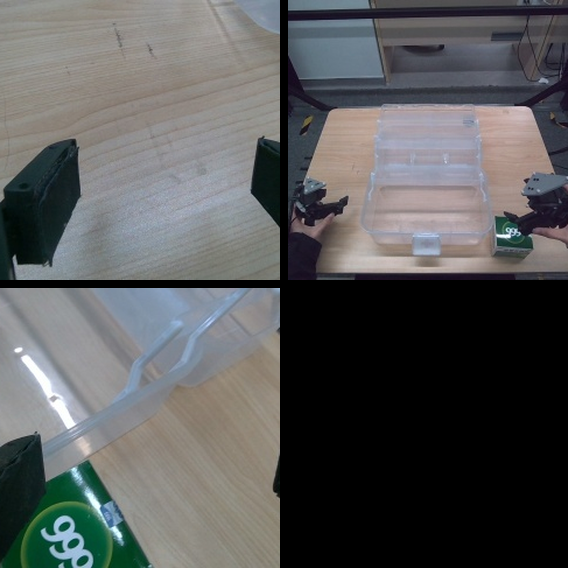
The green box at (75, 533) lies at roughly 157 millimetres from the camera.
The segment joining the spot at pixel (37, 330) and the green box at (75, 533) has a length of 245 millimetres.
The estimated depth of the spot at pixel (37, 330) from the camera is 299 millimetres.
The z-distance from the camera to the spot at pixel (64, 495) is 164 millimetres.
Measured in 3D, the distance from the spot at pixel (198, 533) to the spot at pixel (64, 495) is 151 millimetres.
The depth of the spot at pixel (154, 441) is 279 millimetres.
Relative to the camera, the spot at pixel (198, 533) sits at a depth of 251 millimetres.
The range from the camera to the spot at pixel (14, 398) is 261 millimetres.
